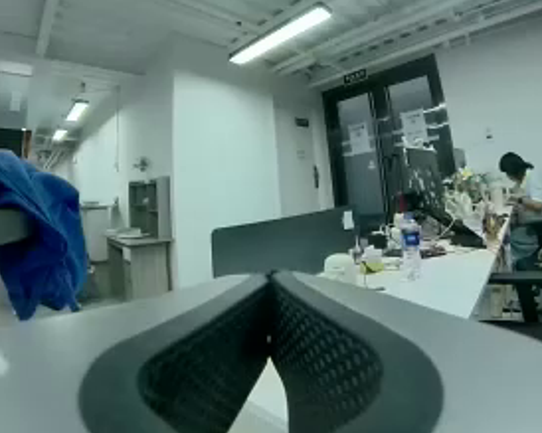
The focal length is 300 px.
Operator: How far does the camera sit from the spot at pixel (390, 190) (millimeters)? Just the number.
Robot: 4007
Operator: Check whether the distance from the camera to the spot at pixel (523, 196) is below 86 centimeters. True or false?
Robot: False.
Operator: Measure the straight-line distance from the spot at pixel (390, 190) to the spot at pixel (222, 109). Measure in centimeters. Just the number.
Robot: 251.5
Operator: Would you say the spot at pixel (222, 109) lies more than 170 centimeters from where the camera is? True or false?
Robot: True.
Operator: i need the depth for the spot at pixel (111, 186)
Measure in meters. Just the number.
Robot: 4.224
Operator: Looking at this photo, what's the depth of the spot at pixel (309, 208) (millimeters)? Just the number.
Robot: 4278
